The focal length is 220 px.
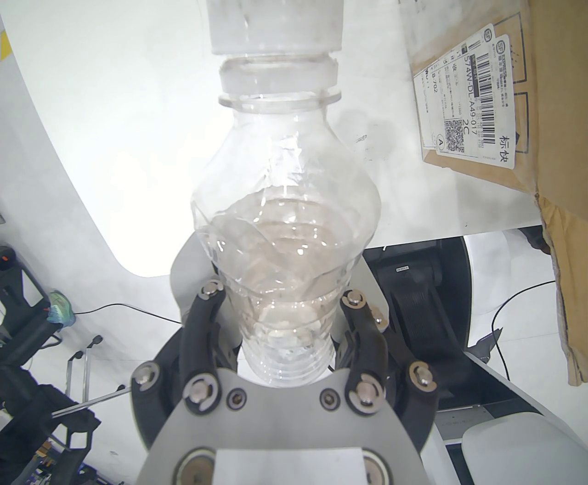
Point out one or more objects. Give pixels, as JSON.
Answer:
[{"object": "clear plastic bottle", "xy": [285, 206]}]

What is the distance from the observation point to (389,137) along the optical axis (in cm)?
25.2

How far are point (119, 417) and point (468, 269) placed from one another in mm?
3229

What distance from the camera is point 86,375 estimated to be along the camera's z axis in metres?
1.404

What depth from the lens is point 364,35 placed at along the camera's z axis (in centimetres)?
21.1

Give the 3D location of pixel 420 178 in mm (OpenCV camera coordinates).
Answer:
(168, -83, 269)

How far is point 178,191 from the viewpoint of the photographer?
31.4cm

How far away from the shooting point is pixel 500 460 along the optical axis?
0.824 feet

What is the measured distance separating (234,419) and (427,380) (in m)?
0.060

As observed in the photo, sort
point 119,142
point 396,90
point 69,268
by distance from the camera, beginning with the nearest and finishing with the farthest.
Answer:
1. point 396,90
2. point 119,142
3. point 69,268

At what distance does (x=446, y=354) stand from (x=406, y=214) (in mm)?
568

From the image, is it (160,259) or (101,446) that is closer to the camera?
(160,259)

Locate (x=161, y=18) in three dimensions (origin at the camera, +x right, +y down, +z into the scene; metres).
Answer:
(-0.140, -0.254, 0.222)

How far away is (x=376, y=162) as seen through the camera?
26.7cm

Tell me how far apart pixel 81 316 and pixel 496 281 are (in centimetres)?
226.3

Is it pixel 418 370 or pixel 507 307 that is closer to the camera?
pixel 418 370

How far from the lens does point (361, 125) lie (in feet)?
0.821

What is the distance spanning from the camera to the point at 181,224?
1.111 feet
